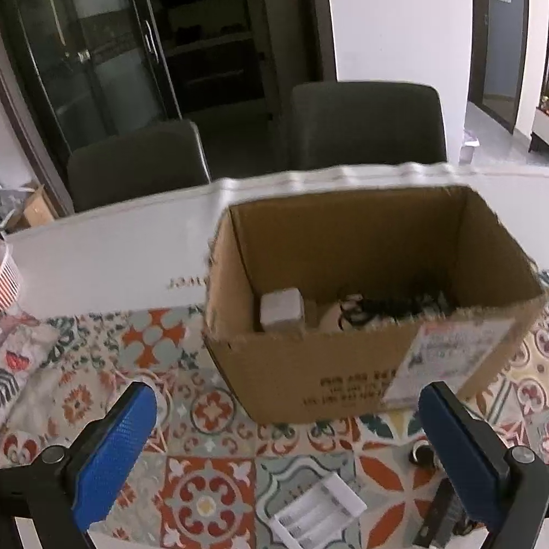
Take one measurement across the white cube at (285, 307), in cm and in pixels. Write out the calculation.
True size ~ 4.7 cm
Edge pixels: (259, 311), (303, 305)
Apparent size = sqrt((303 - 259)**2 + (311 - 305)**2) = 44 px
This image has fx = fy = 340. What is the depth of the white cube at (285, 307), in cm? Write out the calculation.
Depth = focal length * true size / apparent size = 340 * 4.7 / 44 = 36.3 cm
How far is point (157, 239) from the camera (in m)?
0.53
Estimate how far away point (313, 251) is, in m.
0.33
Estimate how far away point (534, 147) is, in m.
1.98
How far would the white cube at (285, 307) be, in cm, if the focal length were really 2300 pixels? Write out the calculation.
Depth = focal length * true size / apparent size = 2300 * 4.7 / 44 = 245.7 cm
